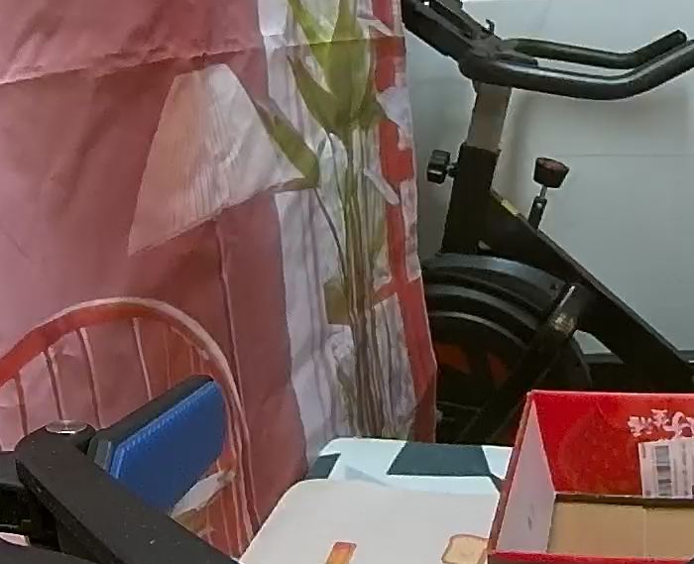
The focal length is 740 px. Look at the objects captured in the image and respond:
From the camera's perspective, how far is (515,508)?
0.526 metres

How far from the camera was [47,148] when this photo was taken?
0.408m

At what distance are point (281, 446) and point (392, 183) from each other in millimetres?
396

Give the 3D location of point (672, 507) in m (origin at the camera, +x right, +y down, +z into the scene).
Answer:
(0.297, 0.220, 0.627)

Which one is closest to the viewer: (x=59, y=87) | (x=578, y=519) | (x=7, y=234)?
(x=7, y=234)

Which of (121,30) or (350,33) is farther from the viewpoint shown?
(350,33)

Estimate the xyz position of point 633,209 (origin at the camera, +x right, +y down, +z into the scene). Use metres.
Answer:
(0.529, -0.130, 1.301)

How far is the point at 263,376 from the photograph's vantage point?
0.694 metres

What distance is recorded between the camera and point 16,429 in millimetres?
393

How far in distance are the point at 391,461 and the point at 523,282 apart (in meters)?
0.452

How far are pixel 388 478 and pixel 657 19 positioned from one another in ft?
3.082

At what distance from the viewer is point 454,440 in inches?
49.79

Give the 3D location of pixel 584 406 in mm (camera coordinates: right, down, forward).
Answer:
(207, 114, 630)

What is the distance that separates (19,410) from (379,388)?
608 millimetres

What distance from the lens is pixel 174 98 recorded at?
0.528m

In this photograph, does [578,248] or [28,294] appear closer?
[28,294]

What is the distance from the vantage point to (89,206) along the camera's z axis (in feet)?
1.476

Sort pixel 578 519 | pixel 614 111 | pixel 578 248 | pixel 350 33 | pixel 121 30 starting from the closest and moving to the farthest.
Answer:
pixel 121 30 → pixel 578 519 → pixel 350 33 → pixel 614 111 → pixel 578 248

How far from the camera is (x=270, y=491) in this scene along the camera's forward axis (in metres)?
0.720

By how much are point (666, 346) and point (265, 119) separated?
2.526 feet

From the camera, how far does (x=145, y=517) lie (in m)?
0.077

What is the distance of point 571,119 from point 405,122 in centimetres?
45.2

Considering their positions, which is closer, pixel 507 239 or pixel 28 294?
pixel 28 294
